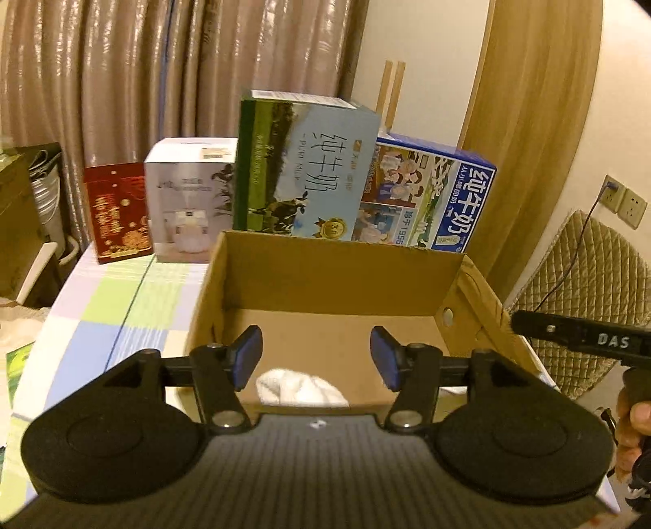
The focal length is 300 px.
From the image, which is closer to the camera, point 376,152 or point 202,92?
point 376,152

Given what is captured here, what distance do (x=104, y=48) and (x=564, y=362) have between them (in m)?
2.03

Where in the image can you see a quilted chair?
[590,293]

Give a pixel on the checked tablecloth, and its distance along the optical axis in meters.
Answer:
[118,309], 0.368 meters

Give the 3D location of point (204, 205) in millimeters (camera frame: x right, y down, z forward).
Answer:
(-169, -78, 425)

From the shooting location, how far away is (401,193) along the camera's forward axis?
1.725ft

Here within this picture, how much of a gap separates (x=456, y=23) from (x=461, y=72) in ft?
0.48

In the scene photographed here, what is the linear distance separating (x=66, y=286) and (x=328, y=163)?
1.539 ft

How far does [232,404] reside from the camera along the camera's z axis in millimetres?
66

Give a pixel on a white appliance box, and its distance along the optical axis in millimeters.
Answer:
(189, 200), 414 millimeters

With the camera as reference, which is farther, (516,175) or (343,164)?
(516,175)

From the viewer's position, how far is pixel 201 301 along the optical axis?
0.25 m

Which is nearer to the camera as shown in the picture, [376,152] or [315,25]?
[376,152]

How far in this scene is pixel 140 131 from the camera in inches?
43.42

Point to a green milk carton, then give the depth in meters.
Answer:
[305, 167], 0.425 meters

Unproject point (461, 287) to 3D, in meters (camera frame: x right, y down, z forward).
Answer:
(0.202, 0.041, 0.393)

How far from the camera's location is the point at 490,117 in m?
0.55

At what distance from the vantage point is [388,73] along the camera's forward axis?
2.714 ft

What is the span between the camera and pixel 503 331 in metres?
0.30

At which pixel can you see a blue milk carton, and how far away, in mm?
[427,195], 533 mm

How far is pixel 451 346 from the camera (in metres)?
0.41

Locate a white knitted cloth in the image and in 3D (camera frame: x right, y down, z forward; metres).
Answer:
(303,389), at (-0.015, 0.135, 0.293)

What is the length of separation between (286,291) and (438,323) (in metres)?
0.25
